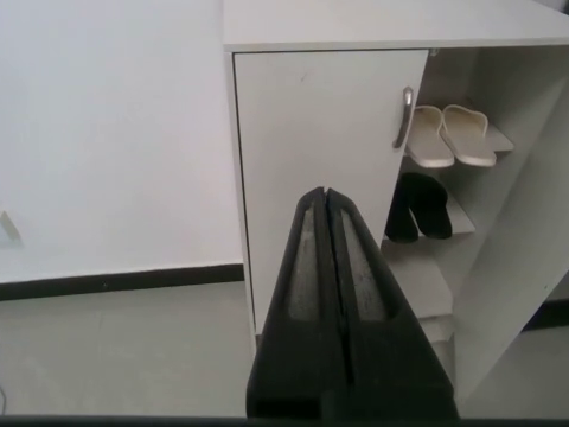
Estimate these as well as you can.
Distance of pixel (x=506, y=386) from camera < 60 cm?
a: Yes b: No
b
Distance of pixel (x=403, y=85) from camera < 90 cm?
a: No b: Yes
b
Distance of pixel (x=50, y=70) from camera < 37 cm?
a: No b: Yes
a
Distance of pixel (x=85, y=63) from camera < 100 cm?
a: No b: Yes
b
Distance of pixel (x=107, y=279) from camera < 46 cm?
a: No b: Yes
a
